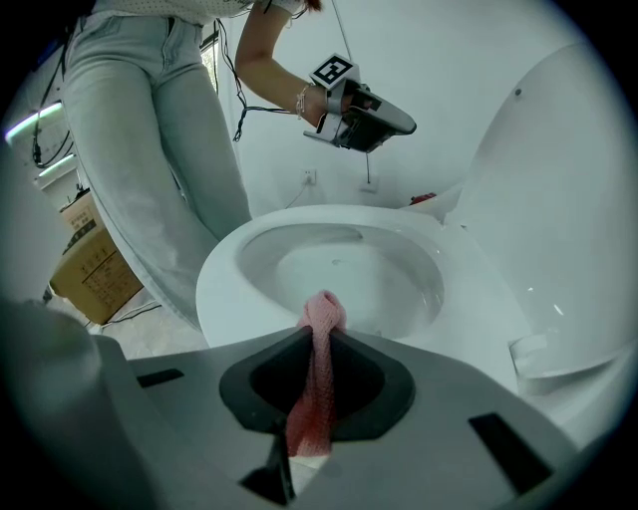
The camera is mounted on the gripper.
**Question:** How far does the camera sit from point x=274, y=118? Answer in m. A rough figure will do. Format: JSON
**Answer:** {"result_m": 0.68}

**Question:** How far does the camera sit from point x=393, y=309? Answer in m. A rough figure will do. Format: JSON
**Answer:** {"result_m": 0.31}

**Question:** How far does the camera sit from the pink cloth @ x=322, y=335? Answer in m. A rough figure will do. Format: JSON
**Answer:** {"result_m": 0.10}

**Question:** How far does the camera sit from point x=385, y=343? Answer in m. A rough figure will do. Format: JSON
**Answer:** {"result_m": 0.08}

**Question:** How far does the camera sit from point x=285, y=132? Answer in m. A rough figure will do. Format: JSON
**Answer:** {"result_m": 0.71}

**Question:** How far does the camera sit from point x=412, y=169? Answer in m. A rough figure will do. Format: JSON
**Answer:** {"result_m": 0.63}

